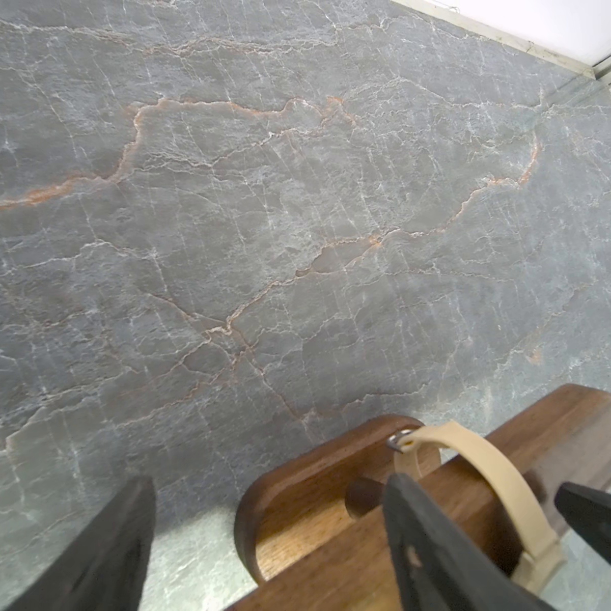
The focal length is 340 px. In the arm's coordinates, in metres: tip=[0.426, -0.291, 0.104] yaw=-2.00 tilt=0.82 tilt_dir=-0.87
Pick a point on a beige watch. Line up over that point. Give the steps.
Beige watch: at (542, 558)
Where the gripper would land: (192, 452)
Offset right in the image ≈ 0.100 m
Offset up in the image ≈ -0.027 m
Image right, in the arm's axes = (cos(yaw), sin(yaw)) = (cos(-2.00), sin(-2.00)) = (-0.416, -0.909)
Image up, in the arm's axes = (-sin(yaw), cos(yaw)) = (0.909, -0.416)
Move = offset right * image right + offset up * image up = 0.100 * (-0.416, -0.909) + (-0.027) * (0.909, -0.416) = (-0.066, -0.080) m
Goal = tip + move = (0.426, -0.291) + (-0.066, -0.080) = (0.360, -0.371) m
Distance to move = sqrt((-0.066)^2 + (-0.080)^2) = 0.104 m
Lined up before moving (within 0.02 m)? 0.104 >= 0.02, so no
